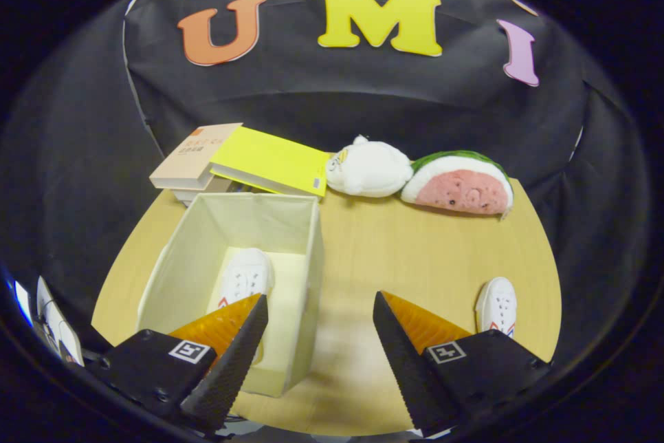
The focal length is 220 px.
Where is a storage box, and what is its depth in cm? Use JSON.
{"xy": [232, 221], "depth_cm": 35.3}
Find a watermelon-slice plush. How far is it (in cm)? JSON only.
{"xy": [458, 183], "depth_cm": 39.5}
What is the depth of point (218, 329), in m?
0.091
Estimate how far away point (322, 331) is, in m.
0.295
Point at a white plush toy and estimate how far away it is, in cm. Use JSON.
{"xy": [370, 168], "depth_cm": 43.2}
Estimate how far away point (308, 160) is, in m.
0.517
